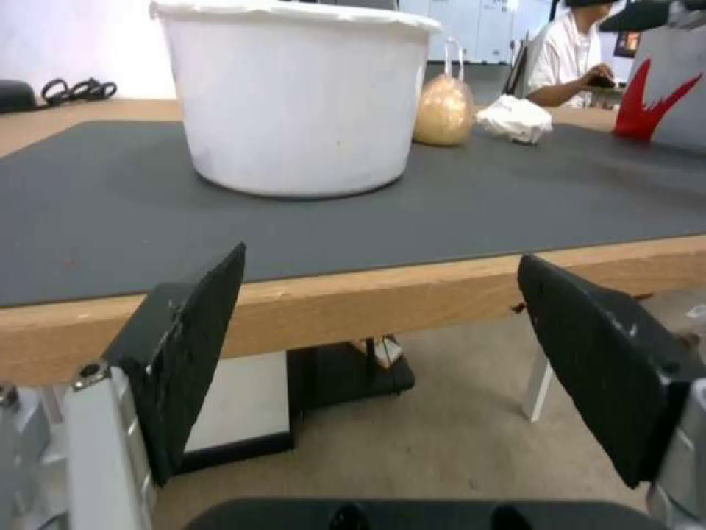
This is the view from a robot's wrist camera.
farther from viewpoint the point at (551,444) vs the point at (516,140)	the point at (551,444)
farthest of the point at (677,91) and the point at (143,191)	the point at (677,91)
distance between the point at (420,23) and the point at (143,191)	22.5 cm
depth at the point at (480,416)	121.3 cm
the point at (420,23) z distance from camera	24.5 cm
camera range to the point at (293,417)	113.8 cm
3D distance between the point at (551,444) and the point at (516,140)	94.7 cm
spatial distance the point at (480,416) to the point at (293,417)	62.8 cm
